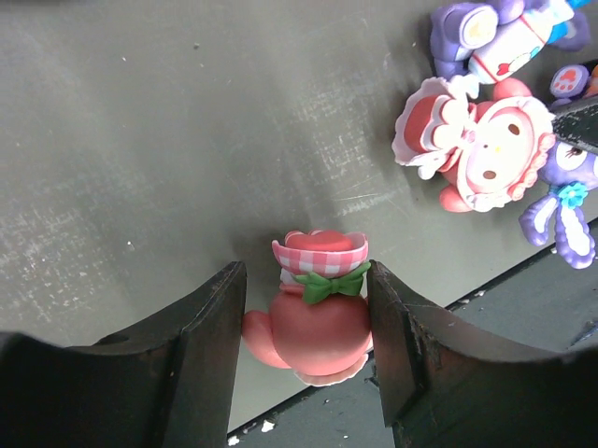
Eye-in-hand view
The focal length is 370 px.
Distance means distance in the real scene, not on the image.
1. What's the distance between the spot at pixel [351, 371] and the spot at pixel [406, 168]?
9.8 cm.
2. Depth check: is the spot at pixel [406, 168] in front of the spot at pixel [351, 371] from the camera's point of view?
No.
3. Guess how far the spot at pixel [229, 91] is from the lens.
14.9 cm.
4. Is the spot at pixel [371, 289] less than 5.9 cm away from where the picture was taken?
No.
